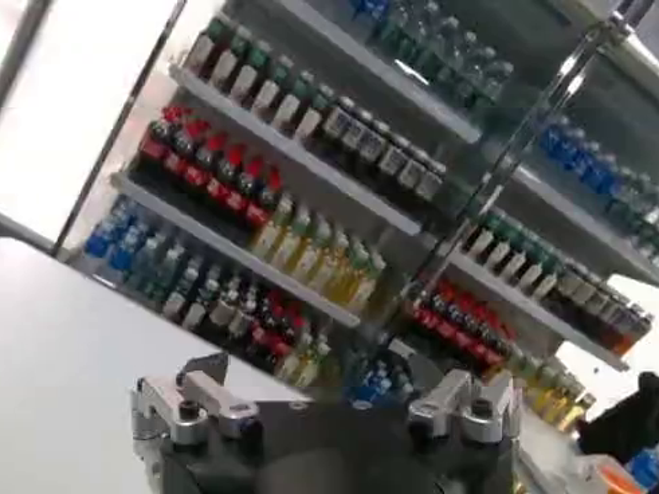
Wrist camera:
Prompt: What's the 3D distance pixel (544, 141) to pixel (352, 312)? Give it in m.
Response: Approx. 0.84 meters.

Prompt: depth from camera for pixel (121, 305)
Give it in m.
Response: Approx. 0.59 meters.

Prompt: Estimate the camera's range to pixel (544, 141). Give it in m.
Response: Approx. 1.51 meters.

